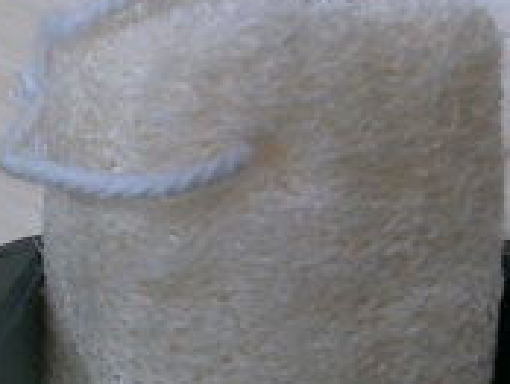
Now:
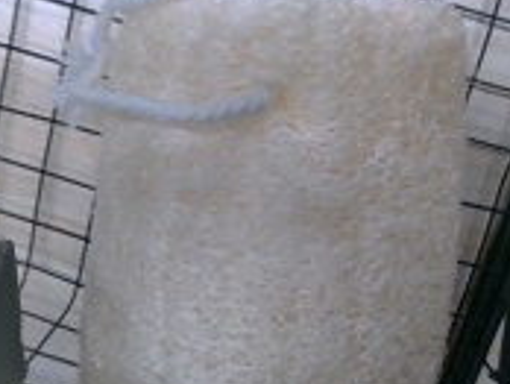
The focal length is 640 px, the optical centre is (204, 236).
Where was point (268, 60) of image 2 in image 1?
moved
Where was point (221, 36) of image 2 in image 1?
moved
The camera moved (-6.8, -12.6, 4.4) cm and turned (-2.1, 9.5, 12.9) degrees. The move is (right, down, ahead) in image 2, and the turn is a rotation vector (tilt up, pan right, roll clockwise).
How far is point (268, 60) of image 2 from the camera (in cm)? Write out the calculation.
Match in image 1: it moved, so can't triangulate
Depth by eye ~ 8.4 cm
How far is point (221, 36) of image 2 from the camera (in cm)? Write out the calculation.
Match in image 1: it moved, so can't triangulate
Depth by eye ~ 8.6 cm
